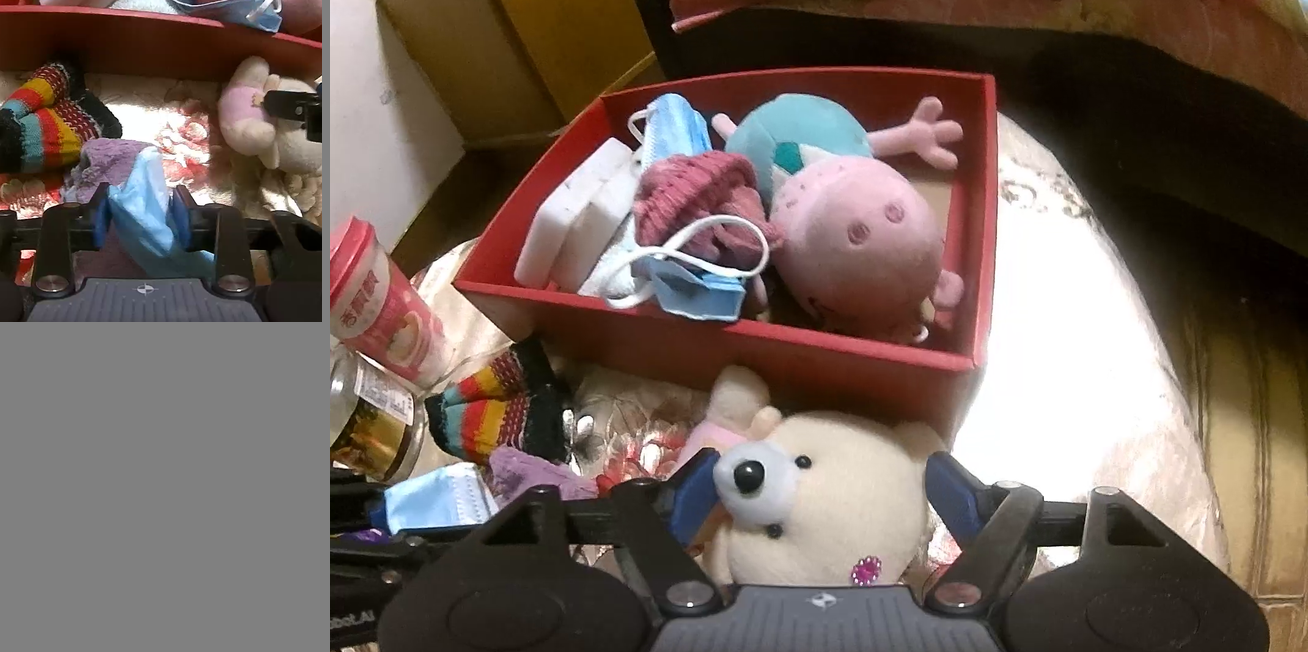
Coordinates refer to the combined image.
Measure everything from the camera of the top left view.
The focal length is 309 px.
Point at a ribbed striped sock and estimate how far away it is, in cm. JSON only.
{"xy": [45, 131], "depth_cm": 16.6}
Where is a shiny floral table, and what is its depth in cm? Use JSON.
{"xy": [179, 127], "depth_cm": 23.4}
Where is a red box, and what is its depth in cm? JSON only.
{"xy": [145, 40], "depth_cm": 20.1}
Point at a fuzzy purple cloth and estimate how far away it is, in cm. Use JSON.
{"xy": [111, 162], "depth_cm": 16.8}
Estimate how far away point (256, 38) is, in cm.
20.0
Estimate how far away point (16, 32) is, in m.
0.182
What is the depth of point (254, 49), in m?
0.213
